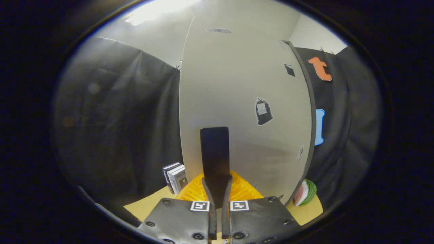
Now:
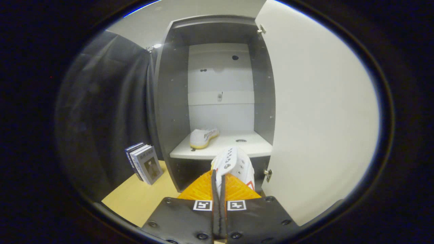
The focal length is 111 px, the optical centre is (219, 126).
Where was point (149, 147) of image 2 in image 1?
[184, 167]
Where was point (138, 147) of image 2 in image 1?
[175, 166]
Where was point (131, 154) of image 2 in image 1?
[168, 172]
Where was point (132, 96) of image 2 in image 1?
[168, 118]
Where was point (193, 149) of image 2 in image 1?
hidden
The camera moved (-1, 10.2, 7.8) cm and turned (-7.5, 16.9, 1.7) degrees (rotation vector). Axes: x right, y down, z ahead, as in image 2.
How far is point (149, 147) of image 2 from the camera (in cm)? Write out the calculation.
In image 1: (184, 167)
Lens distortion: too large to triangulate
Estimated depth ≈ 52.7 cm
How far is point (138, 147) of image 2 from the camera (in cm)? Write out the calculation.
In image 1: (175, 166)
Lens distortion: too large to triangulate
Estimated depth ≈ 49.6 cm
